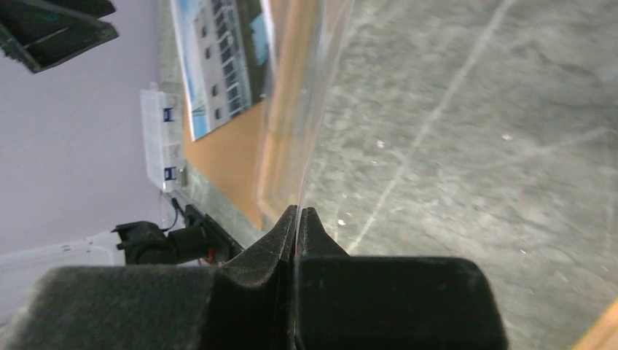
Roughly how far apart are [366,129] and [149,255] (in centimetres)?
41.3

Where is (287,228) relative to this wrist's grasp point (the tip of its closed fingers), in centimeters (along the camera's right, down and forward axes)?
(-0.4, 0.0, -4.0)

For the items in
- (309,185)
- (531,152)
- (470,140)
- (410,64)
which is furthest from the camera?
(309,185)

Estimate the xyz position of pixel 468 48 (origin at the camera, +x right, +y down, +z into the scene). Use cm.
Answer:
(10.2, -8.3, 20.8)

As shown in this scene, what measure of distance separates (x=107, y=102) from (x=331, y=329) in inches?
31.36

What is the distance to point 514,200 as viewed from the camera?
0.655 feet

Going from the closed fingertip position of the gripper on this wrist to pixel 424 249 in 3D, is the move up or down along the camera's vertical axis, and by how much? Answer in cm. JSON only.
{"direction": "down", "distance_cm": 4.2}

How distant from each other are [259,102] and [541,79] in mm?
301

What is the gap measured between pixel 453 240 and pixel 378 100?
0.127 metres

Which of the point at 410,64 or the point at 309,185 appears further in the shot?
the point at 309,185

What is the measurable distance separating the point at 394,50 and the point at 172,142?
0.513 metres

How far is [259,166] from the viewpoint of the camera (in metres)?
0.423

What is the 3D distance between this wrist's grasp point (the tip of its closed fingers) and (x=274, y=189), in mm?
254

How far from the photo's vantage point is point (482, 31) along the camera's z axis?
0.200 metres

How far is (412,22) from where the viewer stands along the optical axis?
236 mm

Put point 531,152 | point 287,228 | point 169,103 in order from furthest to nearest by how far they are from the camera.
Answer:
point 169,103, point 531,152, point 287,228

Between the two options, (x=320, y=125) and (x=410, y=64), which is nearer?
(x=410, y=64)

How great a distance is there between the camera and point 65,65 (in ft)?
1.989

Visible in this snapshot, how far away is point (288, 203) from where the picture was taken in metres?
0.389

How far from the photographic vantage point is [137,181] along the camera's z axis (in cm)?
76.2

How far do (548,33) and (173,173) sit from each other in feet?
2.070

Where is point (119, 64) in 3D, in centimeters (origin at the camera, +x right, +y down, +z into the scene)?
(-41.3, -23.0, 66.1)

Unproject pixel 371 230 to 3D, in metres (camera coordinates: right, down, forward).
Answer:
(0.053, 0.053, 0.294)

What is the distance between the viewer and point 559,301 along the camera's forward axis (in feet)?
0.618

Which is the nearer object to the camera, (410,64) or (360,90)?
(410,64)

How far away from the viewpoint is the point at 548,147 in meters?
0.182

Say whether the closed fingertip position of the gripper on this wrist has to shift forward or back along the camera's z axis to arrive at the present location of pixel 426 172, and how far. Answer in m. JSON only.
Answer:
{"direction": "forward", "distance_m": 0.094}
